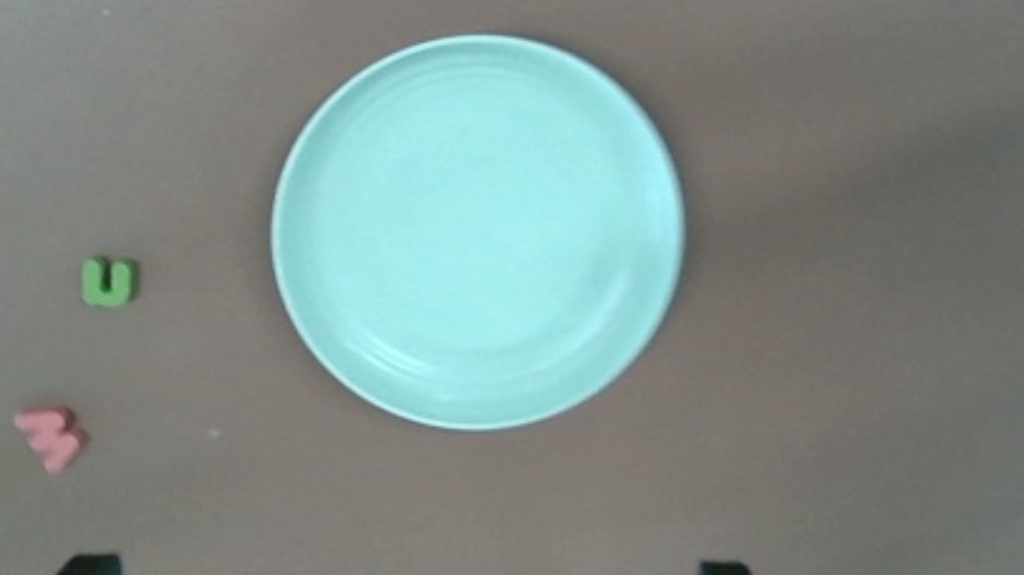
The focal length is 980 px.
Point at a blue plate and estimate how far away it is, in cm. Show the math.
Pixel: (480, 230)
Edge pixels: (273, 232), (682, 232)
Size in the image = 682 - 273 = 409 px
Physical size ≈ 19.9 cm
Distance from the camera = focal length · physical size / size in the image = 980 · 19.9 / 409 = 47.7 cm
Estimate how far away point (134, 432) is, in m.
0.52
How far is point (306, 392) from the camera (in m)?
0.52
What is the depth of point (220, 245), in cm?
49.6
